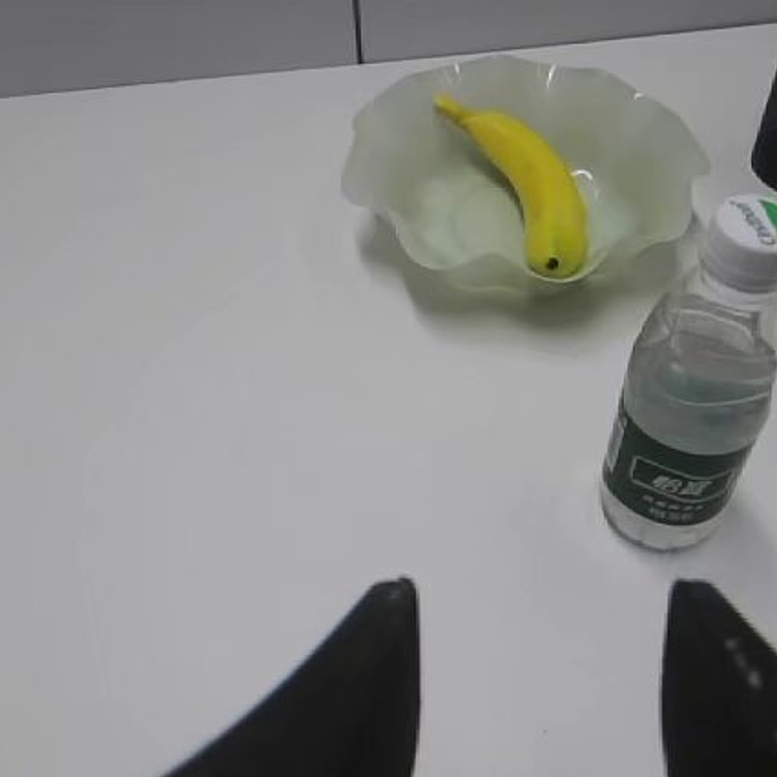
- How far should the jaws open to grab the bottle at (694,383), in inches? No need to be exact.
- 2 inches
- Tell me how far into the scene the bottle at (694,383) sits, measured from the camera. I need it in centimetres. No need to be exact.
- 33 centimetres
